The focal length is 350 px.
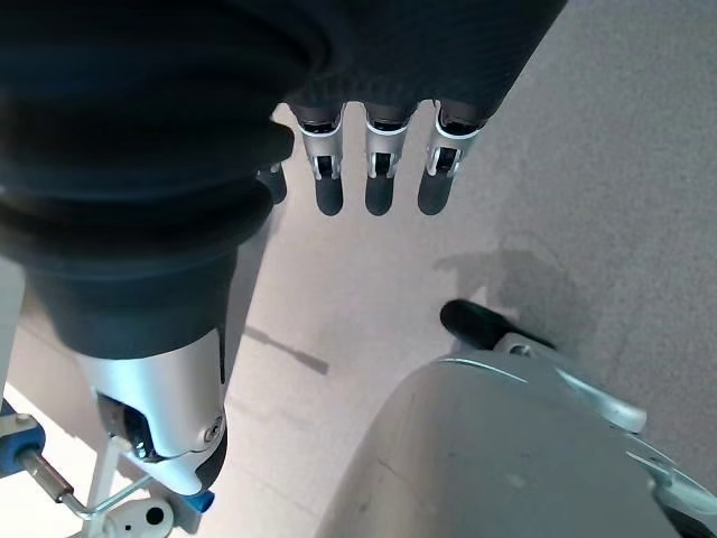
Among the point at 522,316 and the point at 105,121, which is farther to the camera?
the point at 522,316

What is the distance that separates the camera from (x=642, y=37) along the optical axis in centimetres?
51.4

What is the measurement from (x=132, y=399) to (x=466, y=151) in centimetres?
15.0

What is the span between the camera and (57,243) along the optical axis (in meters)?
0.059

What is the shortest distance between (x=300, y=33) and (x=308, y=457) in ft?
2.799

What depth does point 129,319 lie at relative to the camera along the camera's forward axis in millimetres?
77

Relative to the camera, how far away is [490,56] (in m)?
0.078

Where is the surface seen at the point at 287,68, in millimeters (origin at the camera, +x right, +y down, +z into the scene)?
(-10, -40, 65)

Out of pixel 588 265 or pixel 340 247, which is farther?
pixel 340 247

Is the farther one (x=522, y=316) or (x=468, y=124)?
(x=522, y=316)

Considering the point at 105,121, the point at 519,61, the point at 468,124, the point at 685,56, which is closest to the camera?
the point at 105,121

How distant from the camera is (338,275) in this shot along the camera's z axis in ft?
2.392

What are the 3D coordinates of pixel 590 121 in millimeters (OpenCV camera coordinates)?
(384, -253, 546)

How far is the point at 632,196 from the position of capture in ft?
1.743

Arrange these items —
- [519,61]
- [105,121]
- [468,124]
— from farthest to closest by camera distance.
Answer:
[468,124] → [519,61] → [105,121]

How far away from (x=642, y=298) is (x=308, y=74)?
65.3 cm

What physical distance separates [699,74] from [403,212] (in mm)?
460

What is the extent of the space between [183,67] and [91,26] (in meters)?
0.012

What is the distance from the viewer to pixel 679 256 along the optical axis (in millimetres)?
514

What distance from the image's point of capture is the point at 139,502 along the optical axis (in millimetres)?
801

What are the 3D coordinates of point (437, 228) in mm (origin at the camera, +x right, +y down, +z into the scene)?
(173, -104, 640)

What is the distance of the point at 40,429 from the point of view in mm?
545

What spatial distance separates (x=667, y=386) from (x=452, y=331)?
1.033ft
